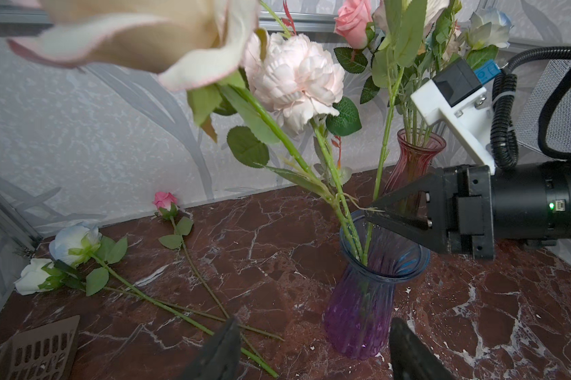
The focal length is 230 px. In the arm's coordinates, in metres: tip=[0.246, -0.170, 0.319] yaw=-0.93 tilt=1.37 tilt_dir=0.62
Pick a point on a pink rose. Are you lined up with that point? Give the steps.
Pink rose: at (354, 13)
Spot straight below the gripper: below the image
Gap right in the image ≈ 0.052 m
Gap up in the image ≈ 0.343 m
Image right, in the arm's axes = (cos(yaw), sin(yaw)) = (cos(-0.93), sin(-0.93)) = (0.598, -0.802)
Image up, in the arm's axes = (-sin(yaw), cos(yaw)) = (0.802, 0.598)
Move = gap right × image right + gap up × image up = 0.052 × (0.598, -0.802) + 0.343 × (0.802, 0.598) = (0.306, 0.163) m
Goal = tip + move = (0.246, -0.170) + (0.306, 0.163) = (0.552, -0.007) m
Distance to move = √(0.306² + 0.163²) = 0.347 m
Lined up (within 0.02 m)? 0.347 ≥ 0.02, so no
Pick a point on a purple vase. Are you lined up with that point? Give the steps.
Purple vase: at (361, 302)
Spot straight below the gripper: below the image
Gap right in the image ≈ 0.074 m
Gap up in the image ≈ 0.109 m
Image right, in the arm's axes = (cos(yaw), sin(yaw)) = (cos(-0.93), sin(-0.93)) = (0.598, -0.802)
Image up, in the arm's axes = (-sin(yaw), cos(yaw)) = (0.802, 0.598)
Move = gap right × image right + gap up × image up = 0.074 × (0.598, -0.802) + 0.109 × (0.802, 0.598) = (0.132, 0.006) m
Goal = tip + move = (0.246, -0.170) + (0.132, 0.006) = (0.378, -0.164) m
Distance to move = √(0.132² + 0.006²) = 0.132 m
Lined up (within 0.02 m)? 0.132 ≥ 0.02, so no
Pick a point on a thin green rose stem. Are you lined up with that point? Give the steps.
Thin green rose stem: at (156, 302)
Spot straight below the gripper: below the image
Gap right in the image ≈ -0.258 m
Gap up in the image ≈ 0.179 m
Image right, in the arm's axes = (cos(yaw), sin(yaw)) = (cos(-0.93), sin(-0.93)) = (0.598, -0.802)
Image up, in the arm's axes = (-sin(yaw), cos(yaw)) = (0.802, 0.598)
Move = gap right × image right + gap up × image up = -0.258 × (0.598, -0.802) + 0.179 × (0.802, 0.598) = (-0.011, 0.314) m
Goal = tip + move = (0.246, -0.170) + (-0.011, 0.314) = (0.235, 0.144) m
Distance to move = √((-0.011)² + 0.314²) = 0.314 m
Lined up (within 0.02 m)? 0.314 ≥ 0.02, so no
